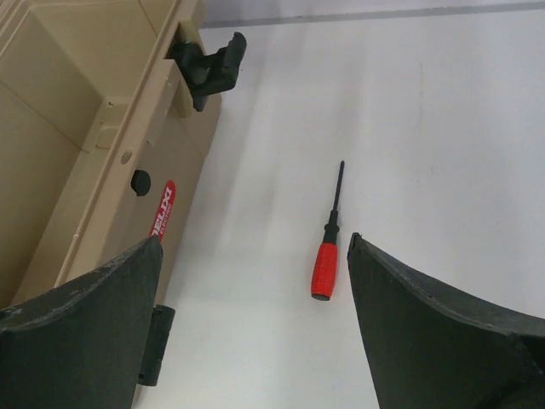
| depth to the point at 95,136 | 52.0 centimetres |
| the point at 339,201 camera range | 41.9 centimetres |
| camera-to-point at 188,72 distance | 34.5 centimetres |
| d(the point at 253,270, the point at 439,29) | 41.0 centimetres |
| depth order the point at 439,29 vs the point at 253,270 - farther | the point at 439,29 |
| the point at 223,365 z distance from camera | 36.3 centimetres |
| real distance the point at 501,302 to the point at 95,136 | 53.4 centimetres |
| the point at 501,302 camera range | 34.4 centimetres |
